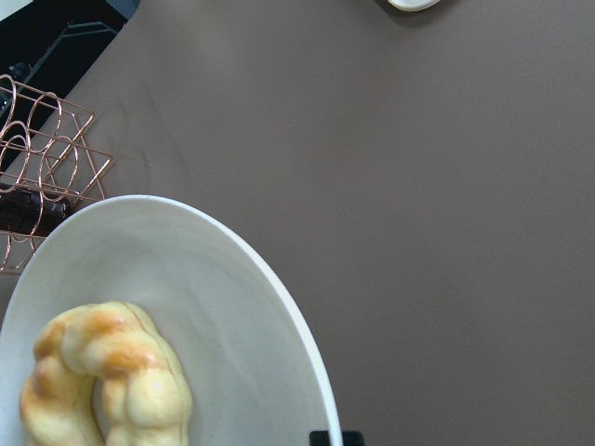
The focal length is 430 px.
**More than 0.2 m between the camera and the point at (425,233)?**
yes

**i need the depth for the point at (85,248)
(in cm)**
Approximately 20.4 cm.

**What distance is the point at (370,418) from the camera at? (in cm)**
Its depth is about 36.0 cm.

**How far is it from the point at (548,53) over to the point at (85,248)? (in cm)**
Roughly 34.6 cm in a straight line.

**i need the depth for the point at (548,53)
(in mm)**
Somewhere near 327 mm.

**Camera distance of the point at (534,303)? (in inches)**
Depth: 12.2 in.

